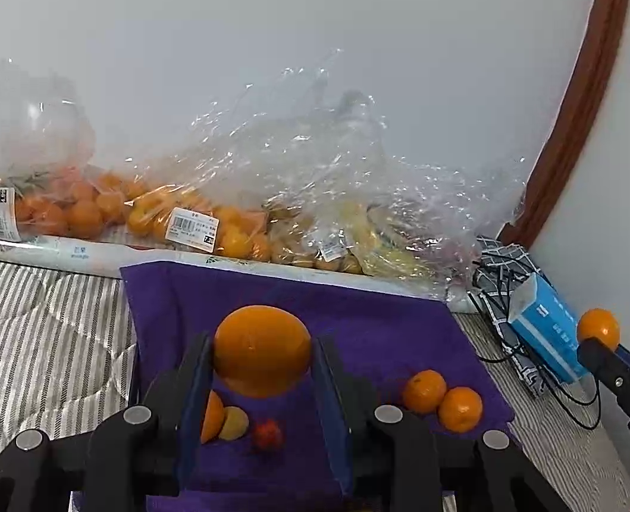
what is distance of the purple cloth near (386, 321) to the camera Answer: 0.395 metres
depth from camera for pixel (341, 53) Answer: 0.403 metres
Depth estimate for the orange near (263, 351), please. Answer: 0.110 metres
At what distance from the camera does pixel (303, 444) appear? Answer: 0.255 metres
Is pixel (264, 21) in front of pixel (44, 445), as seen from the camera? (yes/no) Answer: no
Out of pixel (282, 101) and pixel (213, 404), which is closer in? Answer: pixel (213, 404)
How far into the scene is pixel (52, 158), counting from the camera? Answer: 0.291 metres
